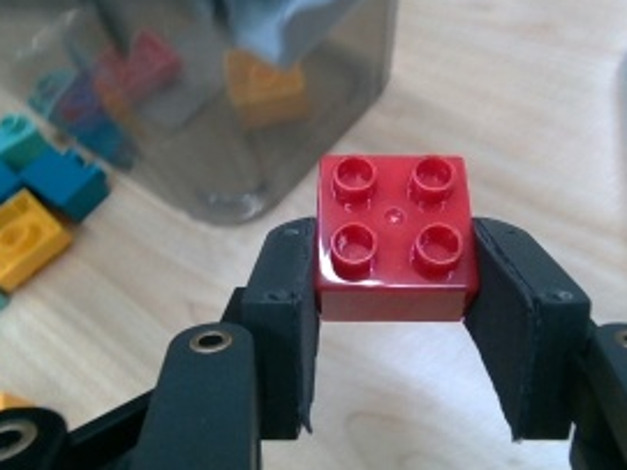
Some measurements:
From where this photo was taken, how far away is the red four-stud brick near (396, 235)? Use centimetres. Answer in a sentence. The red four-stud brick near (396, 235) sits about 10.1 cm away.
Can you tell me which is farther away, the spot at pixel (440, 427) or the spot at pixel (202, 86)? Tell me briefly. the spot at pixel (440, 427)
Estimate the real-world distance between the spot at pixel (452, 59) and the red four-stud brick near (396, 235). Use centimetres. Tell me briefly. Just about 18.5 cm.
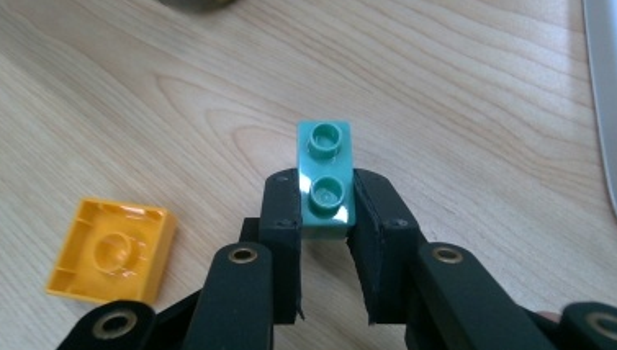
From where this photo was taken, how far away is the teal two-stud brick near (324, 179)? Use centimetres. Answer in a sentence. The teal two-stud brick near (324, 179) sits about 8.9 cm away.
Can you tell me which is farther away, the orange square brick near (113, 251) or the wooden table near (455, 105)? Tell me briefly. the wooden table
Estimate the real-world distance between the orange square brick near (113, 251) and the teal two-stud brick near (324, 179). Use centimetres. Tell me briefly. Just about 7.6 cm.
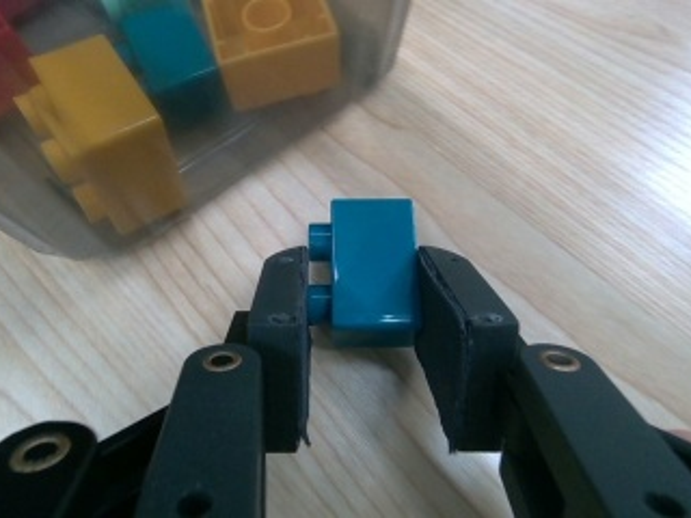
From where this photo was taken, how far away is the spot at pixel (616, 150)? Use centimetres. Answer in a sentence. The spot at pixel (616, 150) sits about 14.0 cm away.
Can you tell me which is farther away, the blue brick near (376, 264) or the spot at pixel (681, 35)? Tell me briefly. the spot at pixel (681, 35)
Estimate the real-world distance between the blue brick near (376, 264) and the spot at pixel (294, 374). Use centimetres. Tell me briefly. Just about 3.0 cm.
